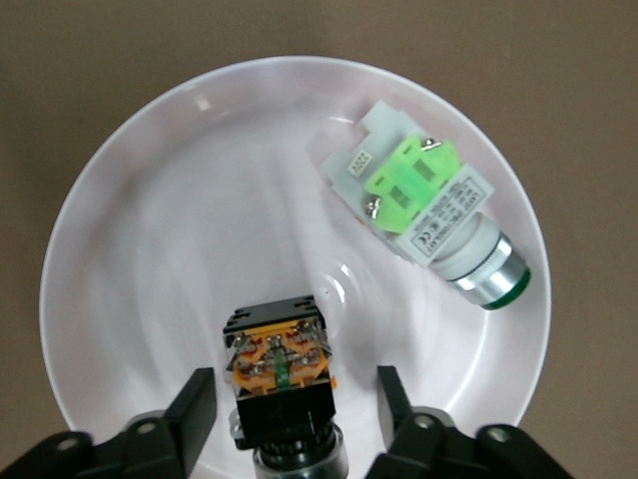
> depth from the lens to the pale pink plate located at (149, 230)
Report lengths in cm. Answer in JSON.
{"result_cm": 14.7}
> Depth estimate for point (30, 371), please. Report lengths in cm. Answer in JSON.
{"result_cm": 15.3}
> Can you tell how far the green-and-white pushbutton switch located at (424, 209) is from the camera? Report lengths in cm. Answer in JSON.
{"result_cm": 12.7}
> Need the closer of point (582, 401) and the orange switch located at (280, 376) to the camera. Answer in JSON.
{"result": "orange switch located at (280, 376)"}
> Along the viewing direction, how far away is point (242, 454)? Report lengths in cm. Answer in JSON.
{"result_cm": 15.9}
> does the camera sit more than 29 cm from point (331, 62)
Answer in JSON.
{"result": false}
